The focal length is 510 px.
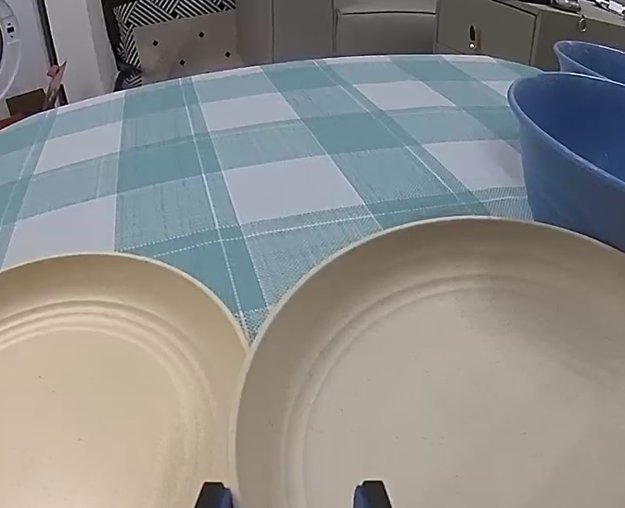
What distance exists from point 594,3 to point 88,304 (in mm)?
1584

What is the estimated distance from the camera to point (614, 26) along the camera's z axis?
0.88 meters

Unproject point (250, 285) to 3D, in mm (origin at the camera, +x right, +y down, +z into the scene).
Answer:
(-31, 16, 251)

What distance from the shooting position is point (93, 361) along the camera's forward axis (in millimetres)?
204

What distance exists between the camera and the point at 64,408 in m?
0.19

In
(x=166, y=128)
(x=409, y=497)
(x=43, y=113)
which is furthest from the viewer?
(x=43, y=113)

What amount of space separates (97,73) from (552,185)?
5.351 feet

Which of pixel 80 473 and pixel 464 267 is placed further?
pixel 464 267

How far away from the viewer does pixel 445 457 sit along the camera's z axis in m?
0.15

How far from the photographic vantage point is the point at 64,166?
15.08 inches

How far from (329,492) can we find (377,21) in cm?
147.7

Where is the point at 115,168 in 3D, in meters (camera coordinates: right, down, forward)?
(-0.149, -0.071, 0.368)

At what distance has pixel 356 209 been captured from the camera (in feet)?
1.00

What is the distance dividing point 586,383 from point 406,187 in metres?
0.18

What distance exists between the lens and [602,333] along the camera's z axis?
0.19 meters

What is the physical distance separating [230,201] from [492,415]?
0.21 meters

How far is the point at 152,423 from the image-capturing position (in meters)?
0.18

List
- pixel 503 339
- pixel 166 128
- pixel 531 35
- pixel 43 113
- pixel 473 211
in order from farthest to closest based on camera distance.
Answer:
pixel 531 35 → pixel 43 113 → pixel 166 128 → pixel 473 211 → pixel 503 339

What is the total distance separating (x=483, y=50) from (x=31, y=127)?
0.98 meters

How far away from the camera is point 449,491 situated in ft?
0.48

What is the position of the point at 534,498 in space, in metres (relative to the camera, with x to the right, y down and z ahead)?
(0.076, 0.078, 0.144)

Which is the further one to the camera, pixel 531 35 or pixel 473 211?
pixel 531 35

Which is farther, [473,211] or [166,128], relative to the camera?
[166,128]
